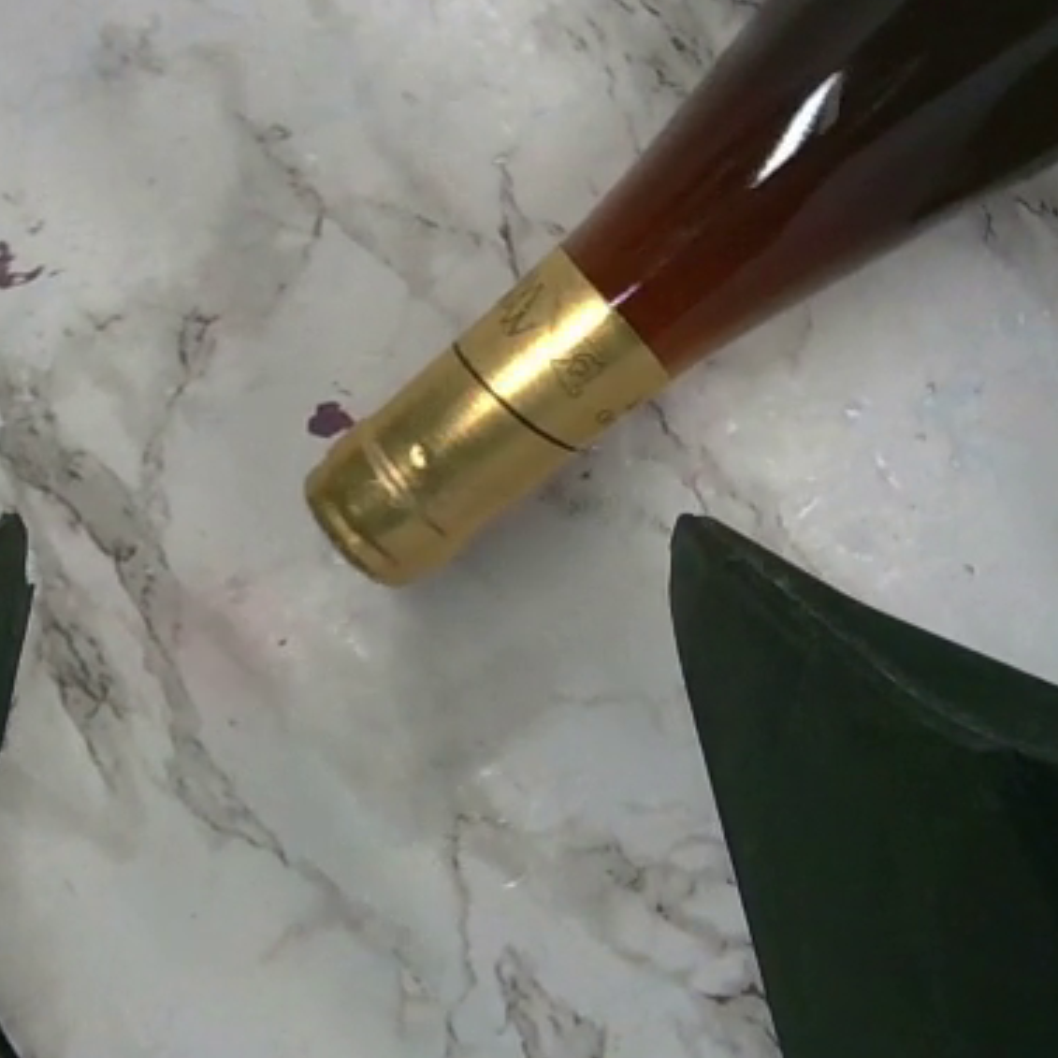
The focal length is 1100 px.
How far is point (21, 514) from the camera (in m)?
0.242
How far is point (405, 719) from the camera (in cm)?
23.4
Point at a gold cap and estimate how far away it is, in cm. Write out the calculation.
Pixel: (551, 366)
Opposite edges: (344, 549), (614, 313)
Size in the image = √((614 - 344)² + (549 - 313)²) = 359 px
Actual size ≈ 6.1 cm
Distance = focal length · actual size / size in the image = 1100 · 6.1 / 359 = 18.7 cm
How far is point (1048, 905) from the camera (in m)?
0.062
